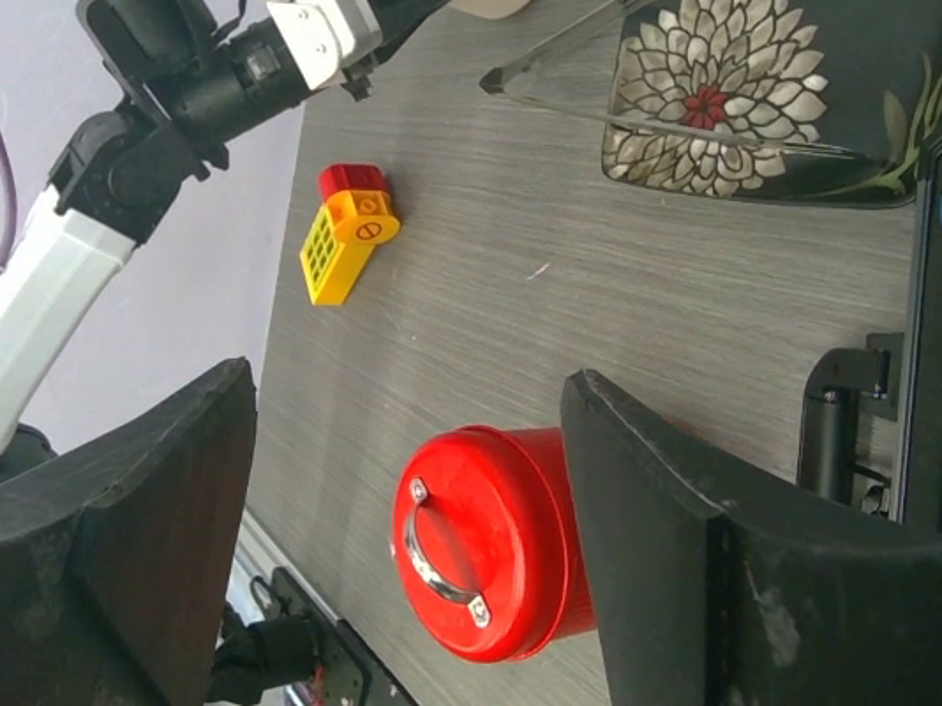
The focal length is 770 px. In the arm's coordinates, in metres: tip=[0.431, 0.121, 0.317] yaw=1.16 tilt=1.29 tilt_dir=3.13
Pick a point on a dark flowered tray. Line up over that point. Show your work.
Dark flowered tray: at (807, 48)
Spot straight below the gripper: (919, 417)
Gap right in the picture: about -0.041 m
Gap up in the picture: about 0.192 m
Picture right, in the arm's axes = (cos(yaw), sin(yaw)) = (cos(1.16), sin(1.16)) = (0.399, 0.917)
Picture up, in the arm's axes = (-sin(yaw), cos(yaw)) = (-0.917, 0.399)
Move = gap right * picture right + gap up * picture up = -0.041 * (0.399, 0.917) + 0.192 * (-0.917, 0.399) = (-0.192, 0.039) m
Goal = tip + move = (0.431, 0.121) + (-0.192, 0.039) = (0.239, 0.160) m
Length of the move = sqrt((-0.192)^2 + 0.039^2) = 0.196 m
Already lined up (within 0.02 m)? 0.196 >= 0.02, so no
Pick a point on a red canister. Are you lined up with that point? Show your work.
Red canister: at (489, 565)
Spot straight below the gripper: (919, 417)
Gap right in the picture: about -0.143 m
Gap up in the picture: about -0.061 m
Picture right, in the arm's axes = (cos(yaw), sin(yaw)) = (cos(1.16), sin(1.16)) = (0.399, 0.917)
Picture up, in the arm's axes = (-sin(yaw), cos(yaw)) = (-0.917, 0.399)
Move = gap right * picture right + gap up * picture up = -0.143 * (0.399, 0.917) + (-0.061) * (-0.917, 0.399) = (-0.001, -0.155) m
Goal = tip + move = (0.431, 0.121) + (-0.001, -0.155) = (0.430, -0.034) m
Length of the move = sqrt((-0.001)^2 + (-0.155)^2) = 0.155 m
Lined up (within 0.02 m)? 0.155 >= 0.02, so no
